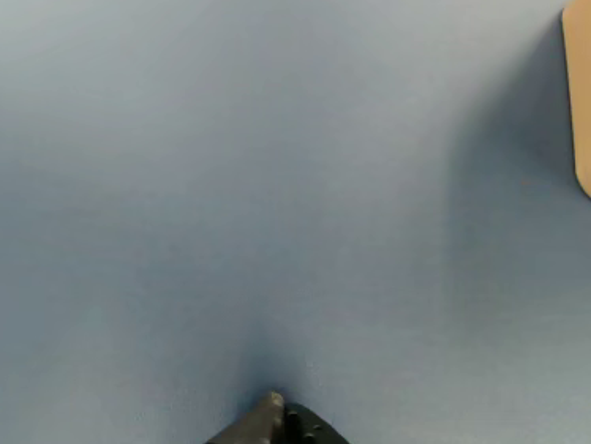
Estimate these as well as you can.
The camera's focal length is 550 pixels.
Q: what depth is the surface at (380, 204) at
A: about 15.1cm
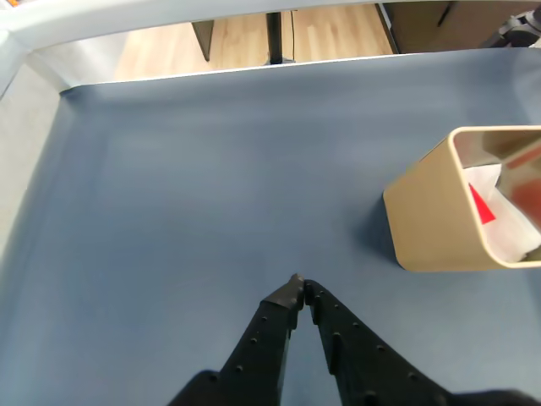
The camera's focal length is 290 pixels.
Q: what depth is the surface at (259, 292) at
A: about 26.9cm
